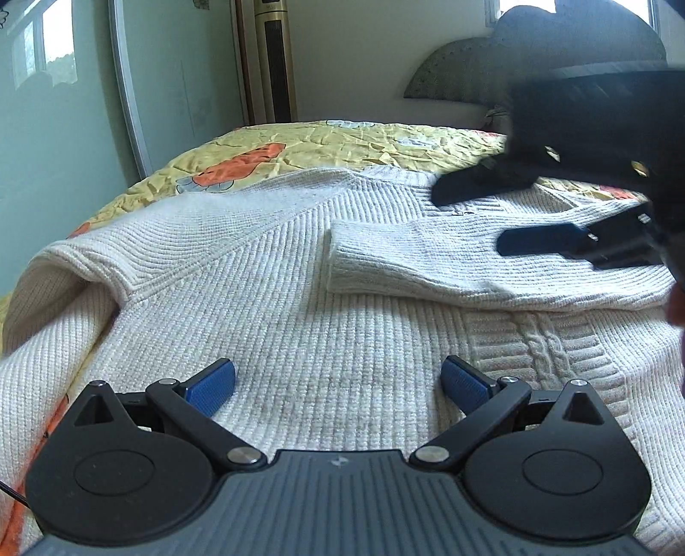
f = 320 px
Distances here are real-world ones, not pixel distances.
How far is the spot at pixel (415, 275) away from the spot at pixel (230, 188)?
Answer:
10.6 inches
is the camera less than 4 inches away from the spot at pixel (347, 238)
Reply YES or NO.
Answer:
NO
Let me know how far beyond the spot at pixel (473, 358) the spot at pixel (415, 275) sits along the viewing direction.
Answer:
1.3 inches
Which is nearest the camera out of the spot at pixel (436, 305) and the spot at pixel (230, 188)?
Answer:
The spot at pixel (436, 305)
